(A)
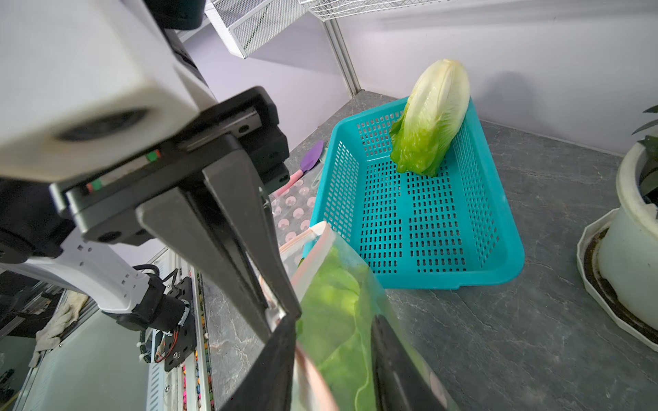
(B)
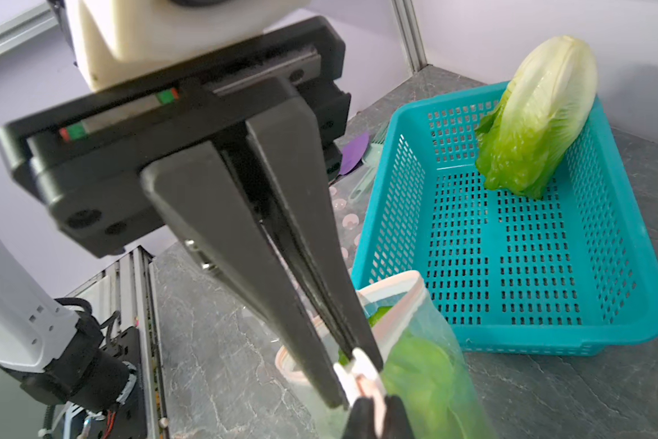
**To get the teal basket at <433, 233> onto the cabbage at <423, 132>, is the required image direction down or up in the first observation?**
Up.

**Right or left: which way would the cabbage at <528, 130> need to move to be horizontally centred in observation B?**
Left.

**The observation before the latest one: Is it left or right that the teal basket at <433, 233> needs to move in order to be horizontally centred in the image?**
Left.

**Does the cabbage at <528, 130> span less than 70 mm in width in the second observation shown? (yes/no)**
No.

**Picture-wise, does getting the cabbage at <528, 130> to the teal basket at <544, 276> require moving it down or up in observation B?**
Down.

